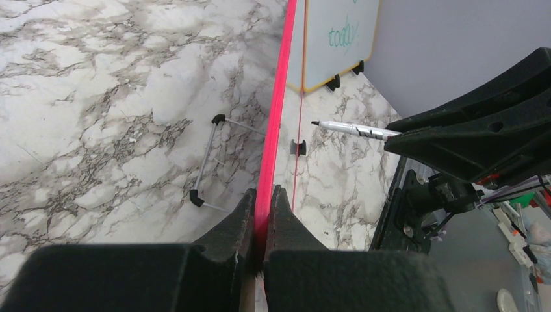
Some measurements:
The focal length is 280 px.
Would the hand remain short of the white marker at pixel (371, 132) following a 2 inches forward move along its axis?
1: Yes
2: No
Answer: 1
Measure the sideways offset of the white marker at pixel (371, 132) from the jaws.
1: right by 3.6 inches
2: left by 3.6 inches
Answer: 1
